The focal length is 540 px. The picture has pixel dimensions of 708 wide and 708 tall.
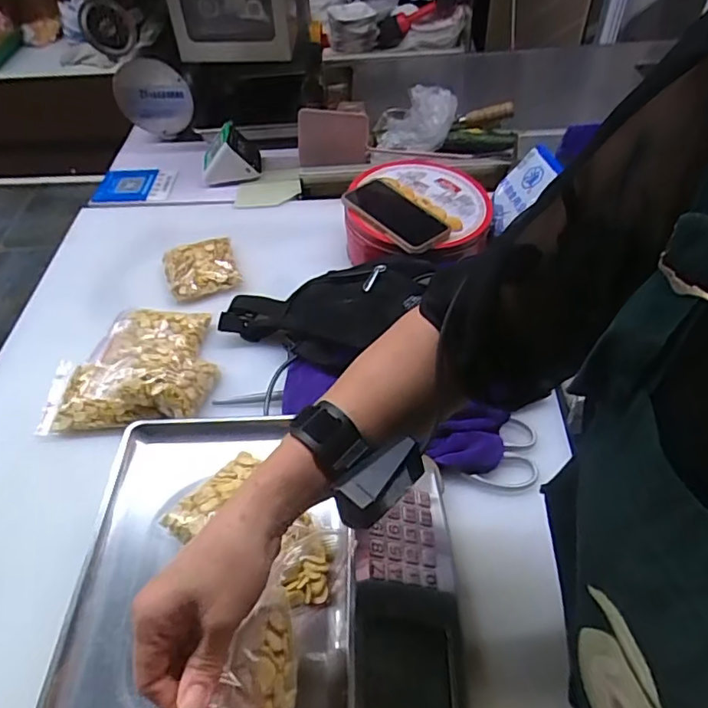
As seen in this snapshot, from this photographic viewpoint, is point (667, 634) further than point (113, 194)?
No

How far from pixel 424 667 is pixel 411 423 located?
23.6 cm

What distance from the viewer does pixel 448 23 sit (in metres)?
2.028

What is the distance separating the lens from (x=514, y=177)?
34.03 inches

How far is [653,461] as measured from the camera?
257 mm

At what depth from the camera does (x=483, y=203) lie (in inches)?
34.09

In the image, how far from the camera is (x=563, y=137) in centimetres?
90.2

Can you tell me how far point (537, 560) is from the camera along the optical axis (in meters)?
0.580

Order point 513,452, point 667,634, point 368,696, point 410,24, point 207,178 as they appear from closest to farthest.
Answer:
point 667,634, point 368,696, point 513,452, point 207,178, point 410,24

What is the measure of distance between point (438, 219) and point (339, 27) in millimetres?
1520

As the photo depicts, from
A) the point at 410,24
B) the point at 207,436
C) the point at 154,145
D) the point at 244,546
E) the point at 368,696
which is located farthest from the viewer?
the point at 410,24

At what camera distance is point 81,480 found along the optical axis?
2.380ft

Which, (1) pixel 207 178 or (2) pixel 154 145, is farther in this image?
(2) pixel 154 145

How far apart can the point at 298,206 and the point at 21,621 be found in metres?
0.756

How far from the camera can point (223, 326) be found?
810mm

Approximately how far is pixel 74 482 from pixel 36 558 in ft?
0.328

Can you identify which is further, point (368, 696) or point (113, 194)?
point (113, 194)

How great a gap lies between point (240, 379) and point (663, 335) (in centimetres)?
58.1

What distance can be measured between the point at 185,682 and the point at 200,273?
655 millimetres

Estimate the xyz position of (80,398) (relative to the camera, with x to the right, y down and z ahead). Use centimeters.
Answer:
(-36.1, 5.9, 71.3)

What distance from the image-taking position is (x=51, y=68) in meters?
2.319

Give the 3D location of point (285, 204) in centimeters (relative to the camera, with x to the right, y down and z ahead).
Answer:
(-12.9, -27.9, 101.6)

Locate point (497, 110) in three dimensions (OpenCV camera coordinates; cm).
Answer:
(28.4, -48.1, 107.4)
